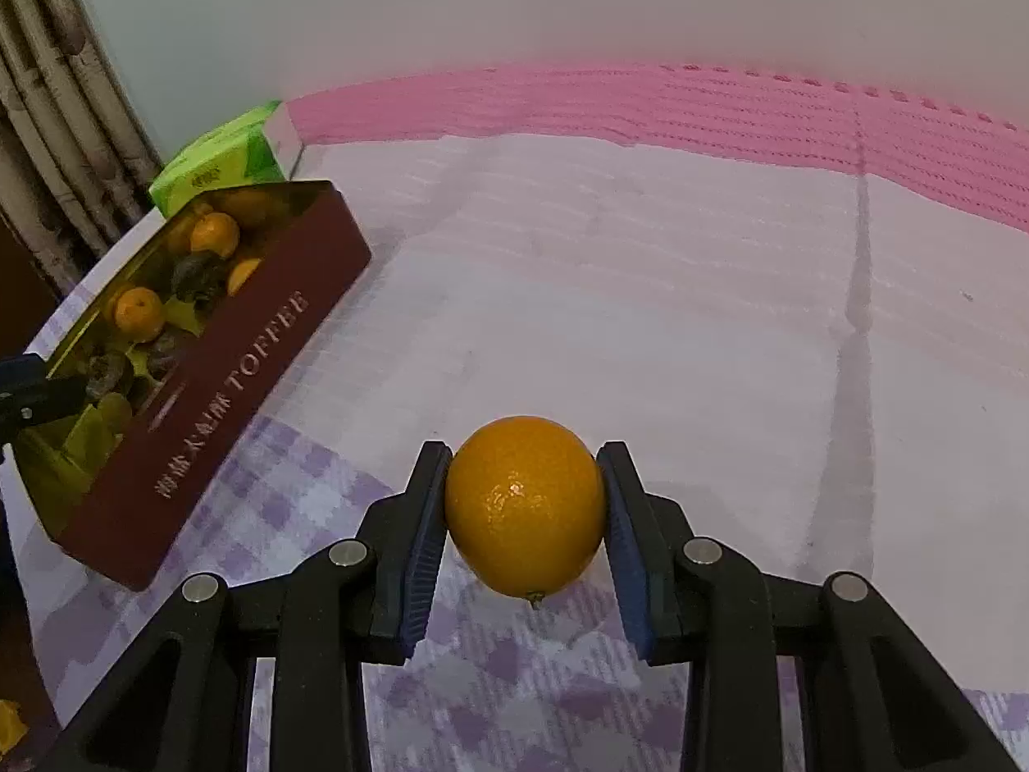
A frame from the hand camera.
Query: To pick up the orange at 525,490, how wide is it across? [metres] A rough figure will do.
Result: 0.03 m
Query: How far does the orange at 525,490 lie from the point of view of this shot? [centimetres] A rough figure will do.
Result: 9 cm
